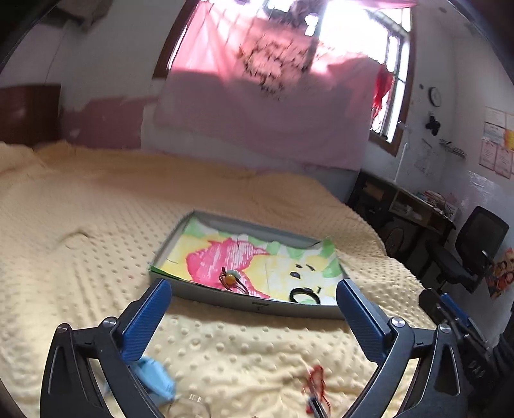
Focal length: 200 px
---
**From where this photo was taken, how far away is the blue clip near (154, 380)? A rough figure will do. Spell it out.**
one hundred thirty-four millimetres

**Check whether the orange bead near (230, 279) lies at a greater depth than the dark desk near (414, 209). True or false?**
false

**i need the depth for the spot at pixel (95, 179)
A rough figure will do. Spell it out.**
five hundred fifty-seven millimetres

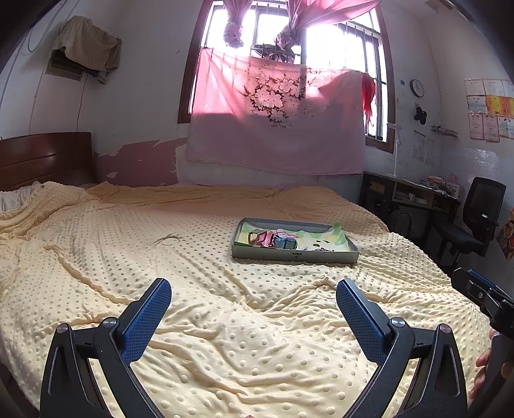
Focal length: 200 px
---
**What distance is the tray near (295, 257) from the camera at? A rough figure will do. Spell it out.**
four hundred eighty-seven millimetres

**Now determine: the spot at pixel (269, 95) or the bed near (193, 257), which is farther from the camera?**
the spot at pixel (269, 95)

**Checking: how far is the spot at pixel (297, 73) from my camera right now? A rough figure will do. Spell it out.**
one thousand one hundred fifty-one millimetres

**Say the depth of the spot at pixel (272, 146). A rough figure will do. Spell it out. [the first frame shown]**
one thousand one hundred millimetres

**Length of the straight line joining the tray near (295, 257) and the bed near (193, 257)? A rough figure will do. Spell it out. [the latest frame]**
two hundred fifty-five millimetres

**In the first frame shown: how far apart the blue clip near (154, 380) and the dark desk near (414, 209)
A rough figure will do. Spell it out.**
one thousand five hundred twenty-eight millimetres

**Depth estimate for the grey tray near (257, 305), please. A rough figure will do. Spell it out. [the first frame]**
two hundred fifty-nine millimetres

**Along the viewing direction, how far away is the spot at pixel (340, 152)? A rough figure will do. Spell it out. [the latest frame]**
one thousand three hundred sixteen millimetres

